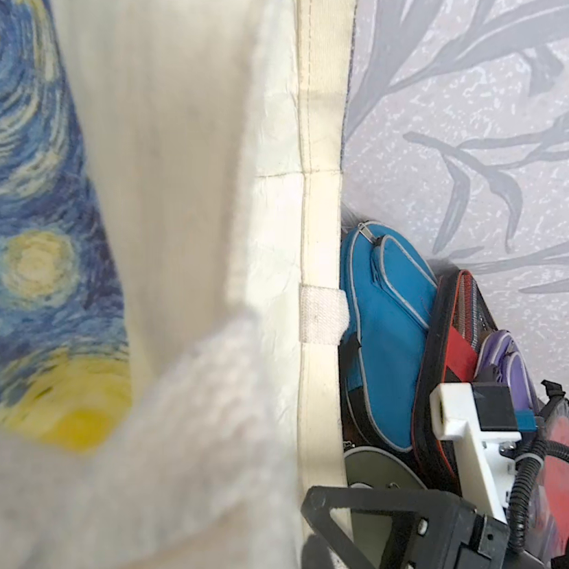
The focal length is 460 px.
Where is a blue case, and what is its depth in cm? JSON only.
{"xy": [386, 272], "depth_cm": 52.8}
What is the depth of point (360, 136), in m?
0.55
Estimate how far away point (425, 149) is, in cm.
54.8
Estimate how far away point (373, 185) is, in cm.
59.2
